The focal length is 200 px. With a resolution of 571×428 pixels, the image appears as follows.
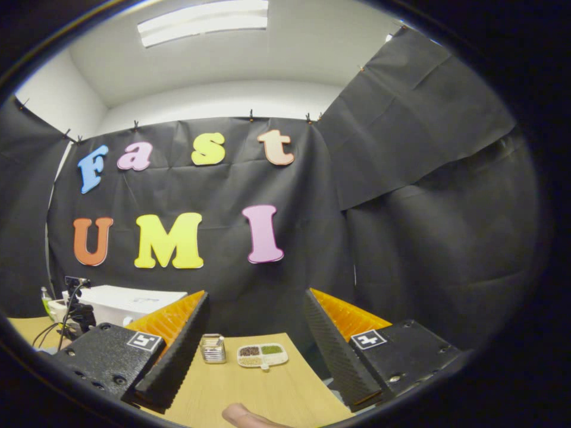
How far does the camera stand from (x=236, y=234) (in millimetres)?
885

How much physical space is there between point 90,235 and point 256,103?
174.9cm

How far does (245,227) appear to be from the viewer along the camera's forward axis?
0.907m

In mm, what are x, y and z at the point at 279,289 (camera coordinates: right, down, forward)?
(-18, 416, 874)

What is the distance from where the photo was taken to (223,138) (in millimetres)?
1042

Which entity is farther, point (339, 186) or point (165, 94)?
point (165, 94)

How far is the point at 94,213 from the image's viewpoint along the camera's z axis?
2.195ft

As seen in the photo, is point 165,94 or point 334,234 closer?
point 334,234

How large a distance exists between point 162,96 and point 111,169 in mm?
1347

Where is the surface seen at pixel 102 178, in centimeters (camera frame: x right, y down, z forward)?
(-106.2, -25.8, 72.8)

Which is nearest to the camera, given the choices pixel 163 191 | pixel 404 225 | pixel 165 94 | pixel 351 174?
pixel 404 225

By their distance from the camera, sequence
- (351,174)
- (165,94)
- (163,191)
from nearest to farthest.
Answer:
1. (163,191)
2. (351,174)
3. (165,94)

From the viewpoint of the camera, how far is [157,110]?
1.311m

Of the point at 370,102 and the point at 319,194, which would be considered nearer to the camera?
the point at 370,102

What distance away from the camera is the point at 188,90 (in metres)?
1.469

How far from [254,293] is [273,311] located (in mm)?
147

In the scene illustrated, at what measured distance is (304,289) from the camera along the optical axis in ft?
2.966

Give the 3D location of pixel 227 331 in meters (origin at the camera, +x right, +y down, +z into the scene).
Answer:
(-0.251, 0.653, 0.734)

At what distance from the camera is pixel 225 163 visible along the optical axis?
99.8cm

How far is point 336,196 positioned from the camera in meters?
1.093

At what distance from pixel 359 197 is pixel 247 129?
0.824 meters

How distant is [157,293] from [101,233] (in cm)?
51.1

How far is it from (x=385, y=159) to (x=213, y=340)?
1.066 metres
